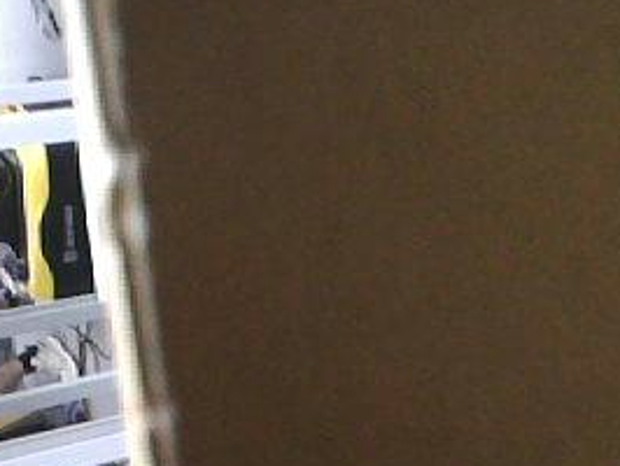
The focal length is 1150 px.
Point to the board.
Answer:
(530,255)

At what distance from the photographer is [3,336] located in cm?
292.0

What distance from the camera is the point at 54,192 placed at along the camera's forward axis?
10.415ft

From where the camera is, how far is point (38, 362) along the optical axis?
12.280ft

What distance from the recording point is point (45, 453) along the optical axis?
6.008ft

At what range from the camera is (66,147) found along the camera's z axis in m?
3.121
